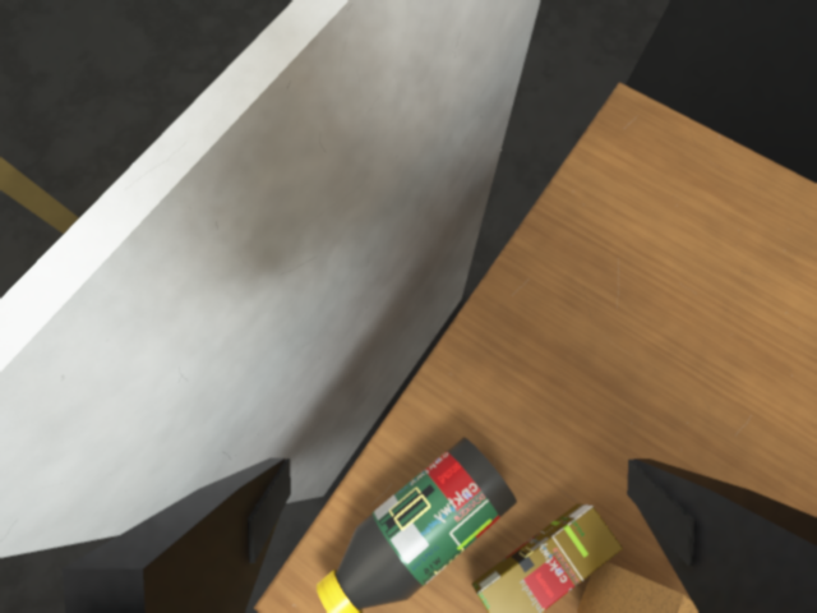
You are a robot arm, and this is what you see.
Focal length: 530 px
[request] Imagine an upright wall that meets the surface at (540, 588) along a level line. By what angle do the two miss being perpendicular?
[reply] 0°
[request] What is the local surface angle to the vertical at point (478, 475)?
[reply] 83°
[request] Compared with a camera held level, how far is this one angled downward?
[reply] 72°
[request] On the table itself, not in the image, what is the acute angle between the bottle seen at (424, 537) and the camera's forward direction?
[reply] 53°
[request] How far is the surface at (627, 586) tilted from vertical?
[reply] 0°
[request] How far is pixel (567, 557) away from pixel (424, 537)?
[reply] 9.1 cm
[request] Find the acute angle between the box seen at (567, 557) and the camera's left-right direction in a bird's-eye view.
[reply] 34°
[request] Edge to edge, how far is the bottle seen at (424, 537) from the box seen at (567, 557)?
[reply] 2.2 cm
